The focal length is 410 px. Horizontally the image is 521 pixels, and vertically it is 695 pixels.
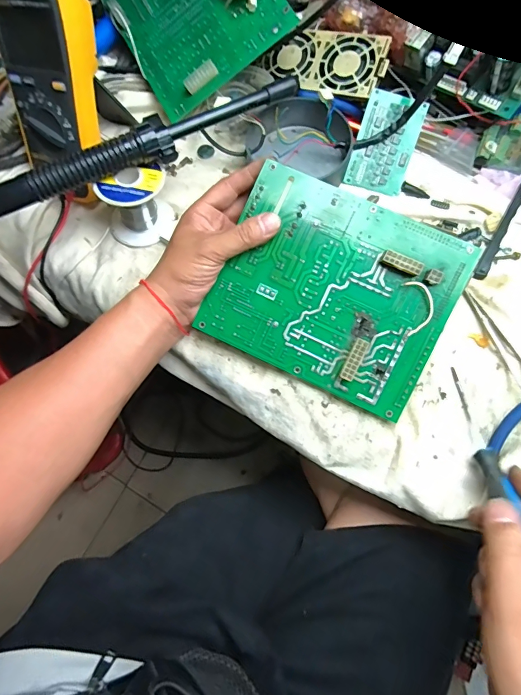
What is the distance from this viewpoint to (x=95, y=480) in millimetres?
951

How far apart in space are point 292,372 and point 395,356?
86mm

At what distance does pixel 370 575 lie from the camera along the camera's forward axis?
388 mm

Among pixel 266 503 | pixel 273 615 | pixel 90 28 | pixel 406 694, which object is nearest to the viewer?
pixel 90 28

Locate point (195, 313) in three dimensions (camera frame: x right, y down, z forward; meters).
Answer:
(-0.057, -0.031, 0.357)

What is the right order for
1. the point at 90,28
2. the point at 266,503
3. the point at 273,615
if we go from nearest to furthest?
the point at 90,28 → the point at 273,615 → the point at 266,503

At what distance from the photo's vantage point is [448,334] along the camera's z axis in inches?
15.11

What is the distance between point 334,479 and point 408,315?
8.83 inches

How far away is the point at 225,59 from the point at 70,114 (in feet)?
0.549

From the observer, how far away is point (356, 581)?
1.287 ft

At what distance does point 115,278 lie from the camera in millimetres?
392

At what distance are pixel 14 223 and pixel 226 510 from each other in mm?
381

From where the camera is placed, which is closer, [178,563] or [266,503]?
[178,563]

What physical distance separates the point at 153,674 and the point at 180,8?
60.4cm

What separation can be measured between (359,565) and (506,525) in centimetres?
15.9

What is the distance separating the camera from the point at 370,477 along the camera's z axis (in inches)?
14.54

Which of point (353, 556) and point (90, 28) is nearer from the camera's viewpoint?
point (90, 28)

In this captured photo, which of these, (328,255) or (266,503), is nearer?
(328,255)

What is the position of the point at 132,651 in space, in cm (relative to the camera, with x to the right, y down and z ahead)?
(-11.2, 26.2, 37.3)

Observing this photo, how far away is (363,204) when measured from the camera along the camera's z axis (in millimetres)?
332

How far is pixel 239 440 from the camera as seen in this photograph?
99.2cm

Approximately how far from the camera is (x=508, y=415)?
346mm

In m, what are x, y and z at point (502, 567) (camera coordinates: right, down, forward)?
(0.148, 0.133, 0.269)
